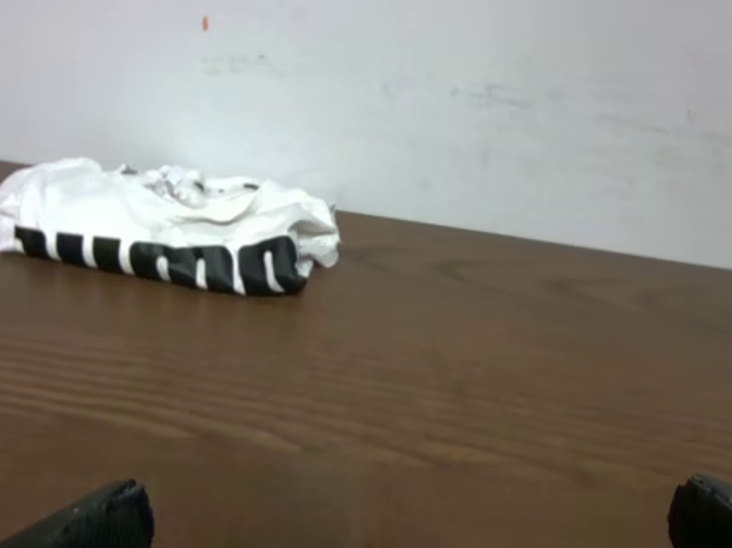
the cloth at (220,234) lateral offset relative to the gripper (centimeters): 15.5 left
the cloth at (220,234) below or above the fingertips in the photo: above
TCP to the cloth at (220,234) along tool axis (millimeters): 360
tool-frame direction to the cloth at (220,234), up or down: down
